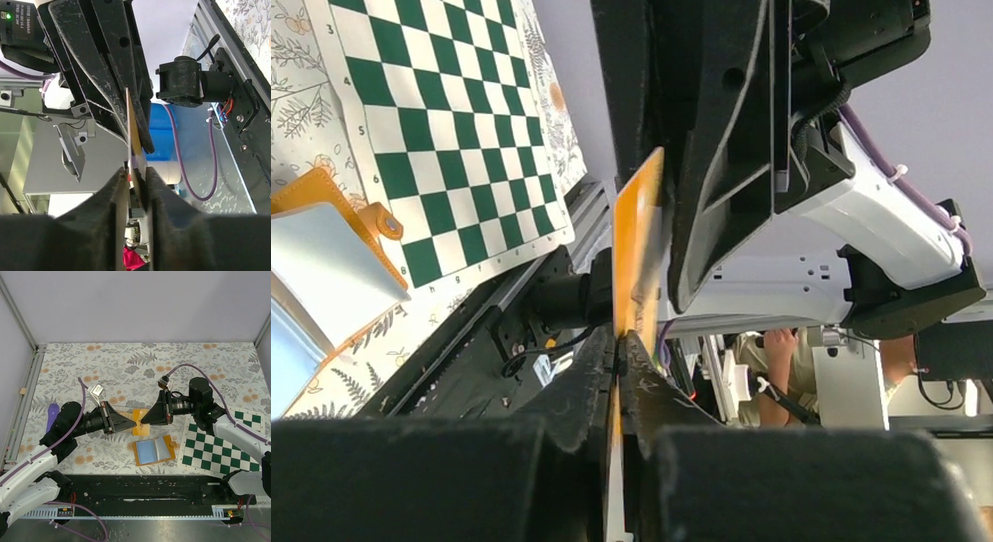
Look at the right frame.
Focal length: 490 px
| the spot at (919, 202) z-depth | 0.393 m. |
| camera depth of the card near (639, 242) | 0.136 m. |
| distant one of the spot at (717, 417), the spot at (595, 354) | The spot at (717, 417). |
